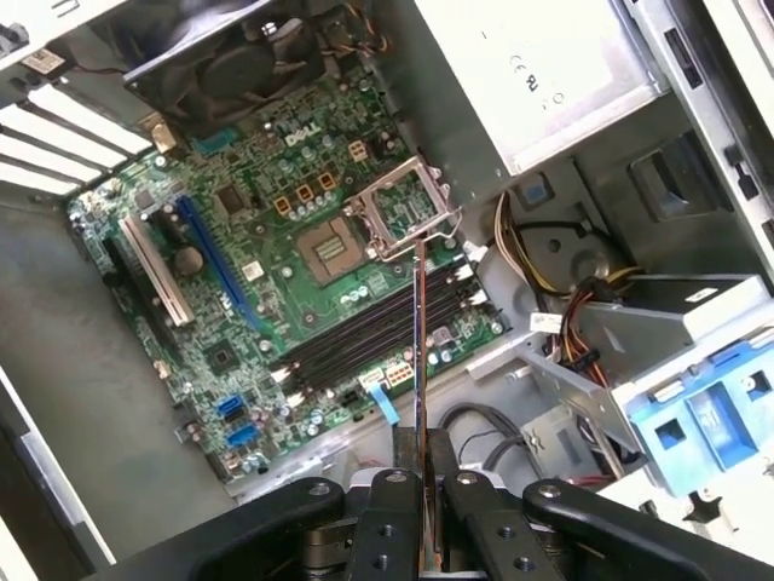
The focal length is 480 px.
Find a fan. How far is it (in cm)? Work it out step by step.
Position in the image: (226, 59)
Edges: (132, 90), (309, 23)
Apparent span = √((309 − 132)² + (90 − 23)²) = 189 px
Physical span ≈ 9.3 cm
Distance from the camera = focal length × physical span ÷ apparent span = 480 × 9.3 ÷ 189 = 23.6 cm
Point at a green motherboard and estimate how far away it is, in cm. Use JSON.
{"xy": [243, 217], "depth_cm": 35.2}
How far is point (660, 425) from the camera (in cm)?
21.2
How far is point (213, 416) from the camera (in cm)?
35.8
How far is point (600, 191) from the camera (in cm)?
35.5
